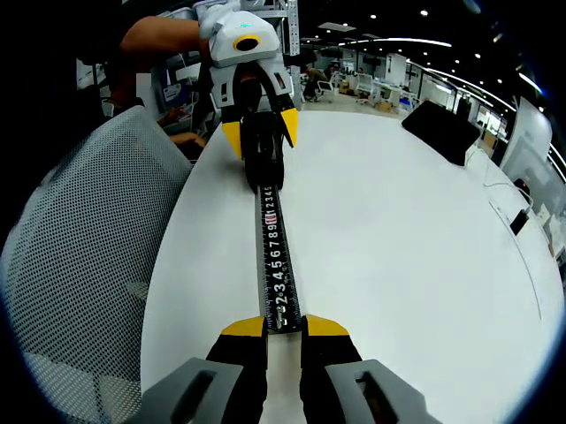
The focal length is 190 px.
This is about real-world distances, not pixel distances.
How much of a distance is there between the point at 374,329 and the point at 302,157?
0.821 ft

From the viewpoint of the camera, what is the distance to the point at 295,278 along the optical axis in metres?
0.151

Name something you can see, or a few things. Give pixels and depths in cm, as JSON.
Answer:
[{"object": "blade", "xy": [275, 267], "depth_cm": 14.4}, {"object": "tape measure case", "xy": [262, 153], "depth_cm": 19.9}]

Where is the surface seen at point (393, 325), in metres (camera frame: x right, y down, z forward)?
(0.087, 0.082, 0.116)

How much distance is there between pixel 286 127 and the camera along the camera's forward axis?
20.1 cm

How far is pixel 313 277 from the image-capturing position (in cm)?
15.1

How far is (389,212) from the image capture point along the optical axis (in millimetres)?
197

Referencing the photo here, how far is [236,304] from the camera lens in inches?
5.40

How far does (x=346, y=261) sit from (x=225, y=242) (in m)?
0.117

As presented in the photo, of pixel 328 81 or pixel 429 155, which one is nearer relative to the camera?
pixel 429 155

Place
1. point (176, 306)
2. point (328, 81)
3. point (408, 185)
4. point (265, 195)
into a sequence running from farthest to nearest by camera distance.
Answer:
1. point (328, 81)
2. point (408, 185)
3. point (265, 195)
4. point (176, 306)

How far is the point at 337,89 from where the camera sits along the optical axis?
10.887ft

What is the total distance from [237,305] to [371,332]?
0.357 feet

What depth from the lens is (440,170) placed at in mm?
269

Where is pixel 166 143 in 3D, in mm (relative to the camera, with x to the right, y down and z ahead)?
(-204, -139, 255)

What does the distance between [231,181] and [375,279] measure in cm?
21.2

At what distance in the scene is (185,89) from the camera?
61.03 inches

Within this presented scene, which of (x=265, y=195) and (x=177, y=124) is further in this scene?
(x=177, y=124)
